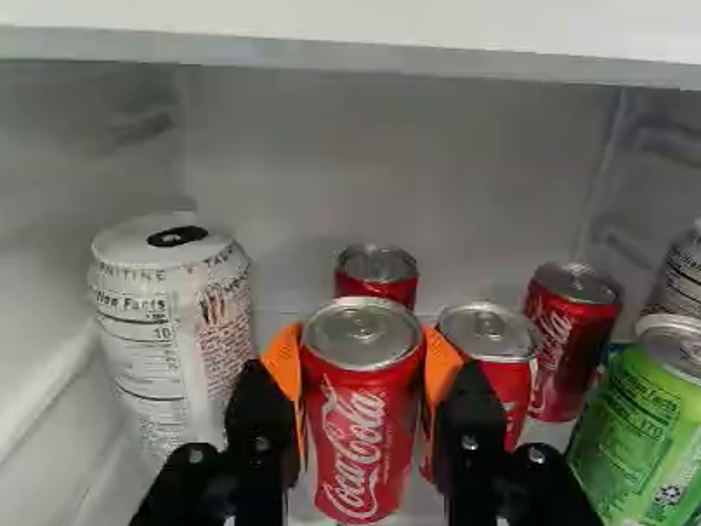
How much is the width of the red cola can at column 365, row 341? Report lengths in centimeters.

The red cola can at column 365, row 341: about 3.9 centimeters.

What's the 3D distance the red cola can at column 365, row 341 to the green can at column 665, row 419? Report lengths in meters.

Estimated: 0.131 meters.

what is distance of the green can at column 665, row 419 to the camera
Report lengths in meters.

Approximately 0.170 meters.

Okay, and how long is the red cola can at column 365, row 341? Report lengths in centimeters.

Looks like 8.7 centimeters.

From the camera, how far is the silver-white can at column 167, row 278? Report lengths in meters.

About 0.156 meters from the camera.

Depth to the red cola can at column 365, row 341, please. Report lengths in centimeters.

That's 14.5 centimeters.

